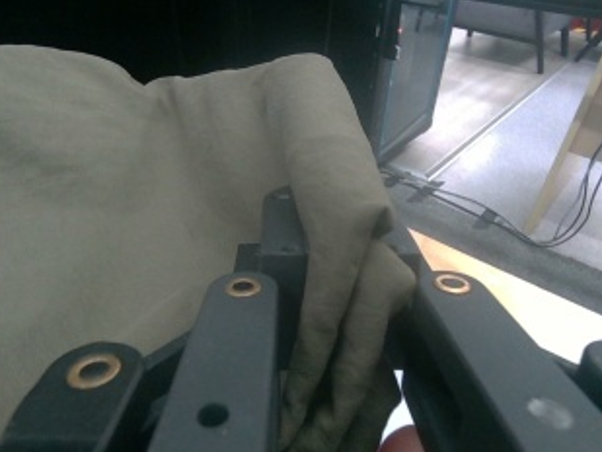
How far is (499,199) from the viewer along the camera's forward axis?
1721mm

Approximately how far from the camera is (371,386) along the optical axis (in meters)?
0.088

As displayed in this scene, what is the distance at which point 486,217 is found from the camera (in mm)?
1622

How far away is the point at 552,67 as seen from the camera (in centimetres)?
303.6

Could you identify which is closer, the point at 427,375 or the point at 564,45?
the point at 427,375

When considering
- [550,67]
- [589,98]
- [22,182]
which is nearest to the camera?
[22,182]

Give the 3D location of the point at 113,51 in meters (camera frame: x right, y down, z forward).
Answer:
(-0.515, -0.480, 1.148)

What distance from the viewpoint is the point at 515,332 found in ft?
0.212

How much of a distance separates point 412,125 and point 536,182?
58.2cm

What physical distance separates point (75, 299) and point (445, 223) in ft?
5.136

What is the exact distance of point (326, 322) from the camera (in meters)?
0.082

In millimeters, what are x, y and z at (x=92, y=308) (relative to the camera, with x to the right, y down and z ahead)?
(-80, 32, 160)

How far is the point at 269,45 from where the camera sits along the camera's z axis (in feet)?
4.521

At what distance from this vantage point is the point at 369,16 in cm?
129.9

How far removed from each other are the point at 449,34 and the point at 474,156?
1.848ft

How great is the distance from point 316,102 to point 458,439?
8.8 centimetres

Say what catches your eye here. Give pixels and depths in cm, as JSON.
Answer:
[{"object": "cloth", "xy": [338, 234], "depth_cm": 8.1}]

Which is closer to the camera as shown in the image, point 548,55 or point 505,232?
point 505,232
